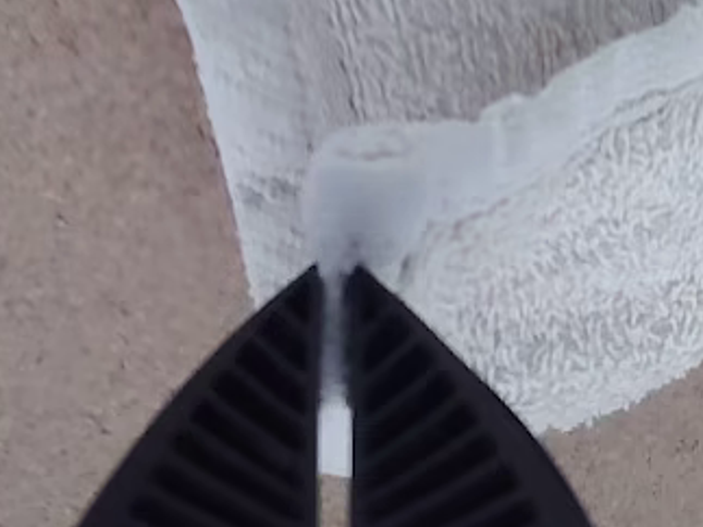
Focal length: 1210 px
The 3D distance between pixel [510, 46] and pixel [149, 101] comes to 5.7 cm.
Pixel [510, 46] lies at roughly 15.6 cm from the camera.
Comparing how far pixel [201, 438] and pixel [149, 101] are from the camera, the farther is pixel [149, 101].
